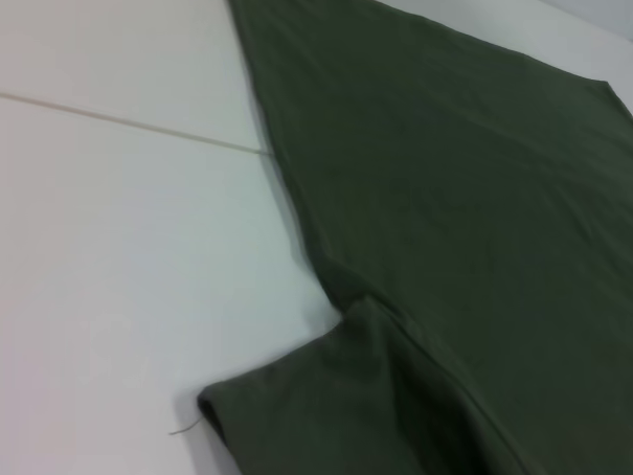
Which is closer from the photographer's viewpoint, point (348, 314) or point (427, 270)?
point (348, 314)

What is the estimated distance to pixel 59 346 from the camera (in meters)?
0.218

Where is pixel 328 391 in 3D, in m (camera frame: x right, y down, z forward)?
(0.005, 0.062, 0.256)

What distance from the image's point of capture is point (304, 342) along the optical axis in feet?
0.890

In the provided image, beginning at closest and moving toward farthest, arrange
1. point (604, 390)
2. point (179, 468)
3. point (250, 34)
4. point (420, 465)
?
1. point (179, 468)
2. point (420, 465)
3. point (604, 390)
4. point (250, 34)

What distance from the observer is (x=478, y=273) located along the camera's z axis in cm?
36.8

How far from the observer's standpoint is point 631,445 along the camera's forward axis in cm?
31.3

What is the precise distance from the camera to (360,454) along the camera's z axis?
9.54 inches

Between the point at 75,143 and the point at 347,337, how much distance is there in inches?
6.05

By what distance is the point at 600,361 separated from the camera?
0.358 m

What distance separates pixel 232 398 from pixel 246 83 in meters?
0.240

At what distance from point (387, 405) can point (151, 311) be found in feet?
0.341

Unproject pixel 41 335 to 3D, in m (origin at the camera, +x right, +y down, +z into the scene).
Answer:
(-0.093, 0.033, 0.218)

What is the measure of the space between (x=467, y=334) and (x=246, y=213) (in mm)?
126

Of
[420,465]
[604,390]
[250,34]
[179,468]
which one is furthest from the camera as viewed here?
[250,34]

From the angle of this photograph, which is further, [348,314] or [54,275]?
[348,314]

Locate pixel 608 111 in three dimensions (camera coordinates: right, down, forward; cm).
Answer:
(32.2, -13.9, 71.2)

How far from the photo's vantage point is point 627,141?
2.187 feet

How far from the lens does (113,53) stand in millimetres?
365

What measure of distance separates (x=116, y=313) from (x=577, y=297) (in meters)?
0.285

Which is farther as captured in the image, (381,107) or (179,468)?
(381,107)

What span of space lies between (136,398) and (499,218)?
0.288 metres

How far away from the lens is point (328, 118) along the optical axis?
420 millimetres
